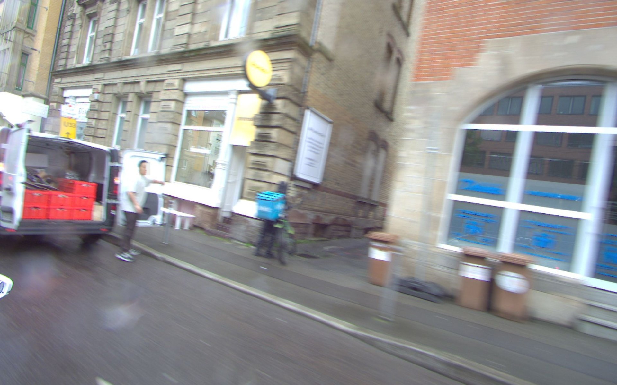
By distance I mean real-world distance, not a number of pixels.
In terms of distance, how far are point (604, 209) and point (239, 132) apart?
7.76m

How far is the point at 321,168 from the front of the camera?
30.8ft

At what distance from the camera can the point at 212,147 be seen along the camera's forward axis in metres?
11.5

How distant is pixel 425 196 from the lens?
583 centimetres

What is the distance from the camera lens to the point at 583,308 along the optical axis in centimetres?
451

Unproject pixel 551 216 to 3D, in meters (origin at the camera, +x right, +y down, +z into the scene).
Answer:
(3.85, 0.23, 5.05)

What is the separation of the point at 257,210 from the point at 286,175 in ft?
6.40

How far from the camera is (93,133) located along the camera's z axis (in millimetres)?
12886

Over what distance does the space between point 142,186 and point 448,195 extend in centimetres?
563

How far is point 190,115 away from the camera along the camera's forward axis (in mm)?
10488

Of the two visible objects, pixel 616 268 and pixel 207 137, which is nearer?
pixel 616 268

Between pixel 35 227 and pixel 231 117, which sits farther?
pixel 231 117

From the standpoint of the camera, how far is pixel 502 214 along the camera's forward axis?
544cm

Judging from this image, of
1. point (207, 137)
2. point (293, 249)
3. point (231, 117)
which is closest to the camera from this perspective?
point (293, 249)

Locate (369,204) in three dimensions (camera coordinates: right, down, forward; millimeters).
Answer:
(2449, 149, 13006)

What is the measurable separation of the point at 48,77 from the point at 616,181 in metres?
26.0

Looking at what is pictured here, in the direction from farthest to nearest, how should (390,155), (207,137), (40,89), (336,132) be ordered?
(40,89) > (390,155) > (207,137) > (336,132)

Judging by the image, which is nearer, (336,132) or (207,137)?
(336,132)

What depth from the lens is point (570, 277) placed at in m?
4.71

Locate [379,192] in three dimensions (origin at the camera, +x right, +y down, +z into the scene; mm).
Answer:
(3007, -340, 13694)

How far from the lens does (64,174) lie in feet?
22.5

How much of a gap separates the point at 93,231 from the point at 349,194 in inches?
307

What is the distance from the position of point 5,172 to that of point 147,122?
26.0 ft
